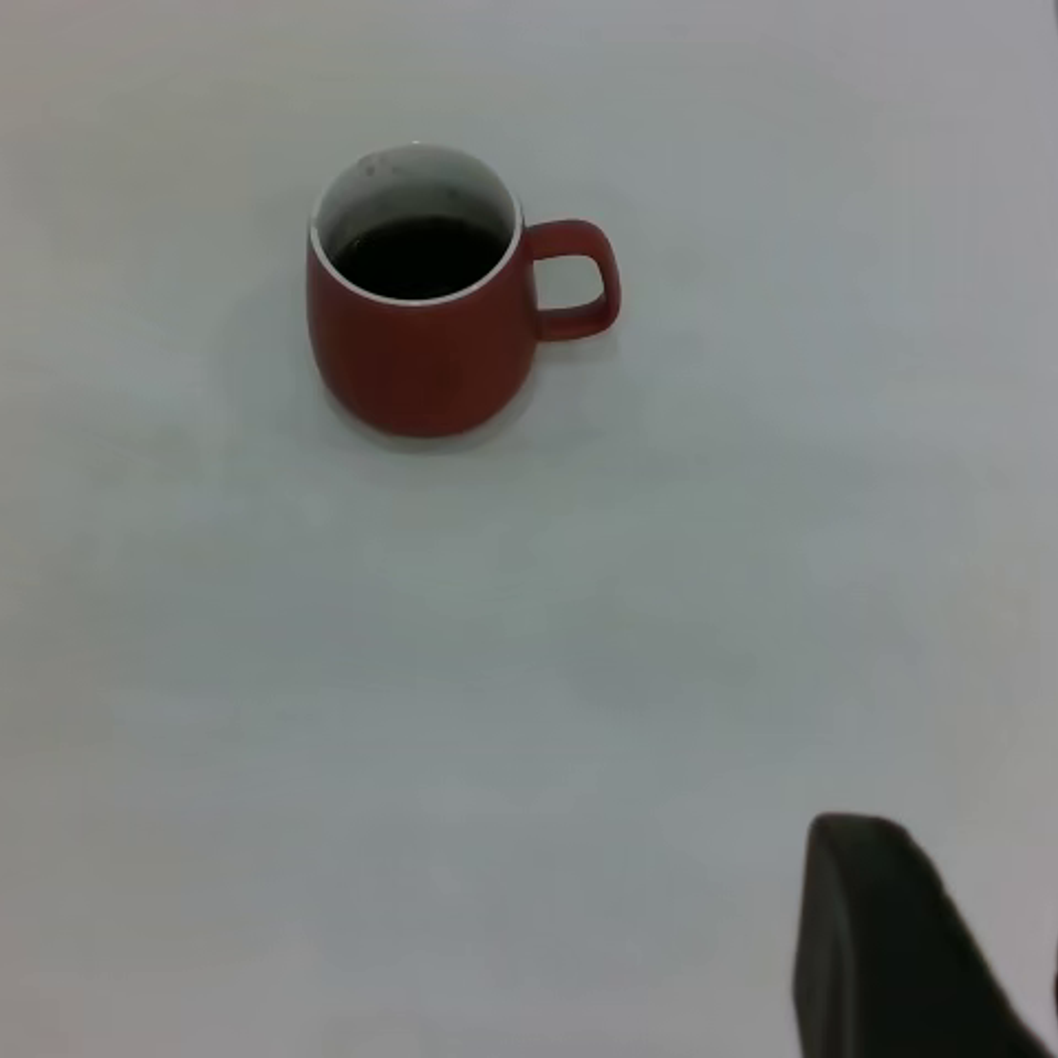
[request] Hey, how wide's the cup?
A. 11 centimetres B. 43 centimetres C. 17 centimetres D. 27 centimetres
[reply] A
